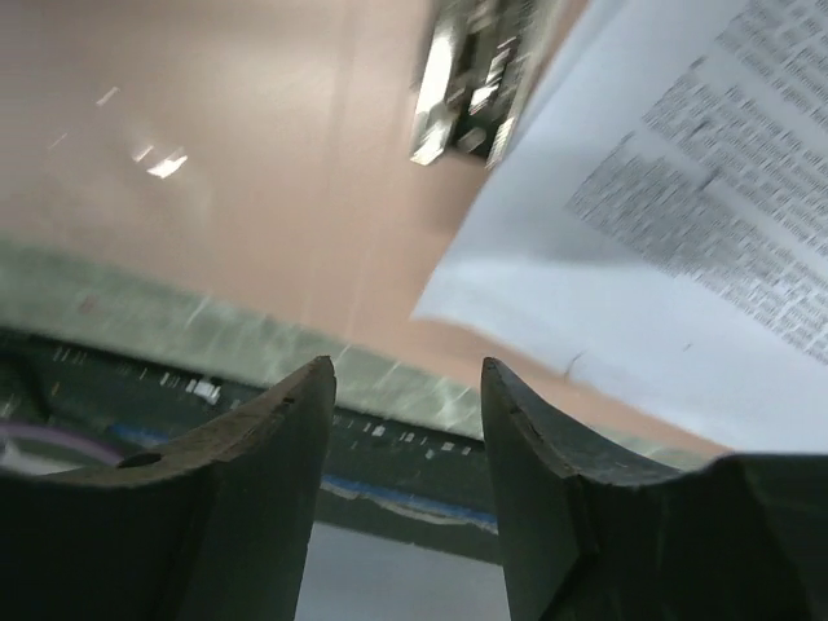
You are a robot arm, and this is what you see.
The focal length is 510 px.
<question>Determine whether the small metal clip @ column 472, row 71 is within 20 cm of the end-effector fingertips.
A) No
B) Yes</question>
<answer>B</answer>
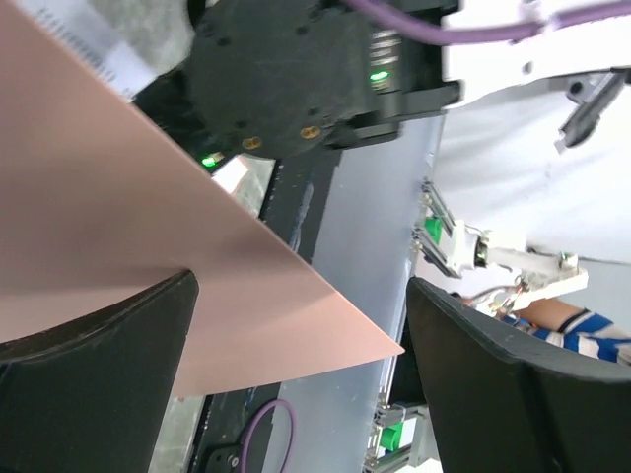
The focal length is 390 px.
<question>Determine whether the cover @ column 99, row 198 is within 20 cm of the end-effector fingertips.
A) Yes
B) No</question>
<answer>A</answer>
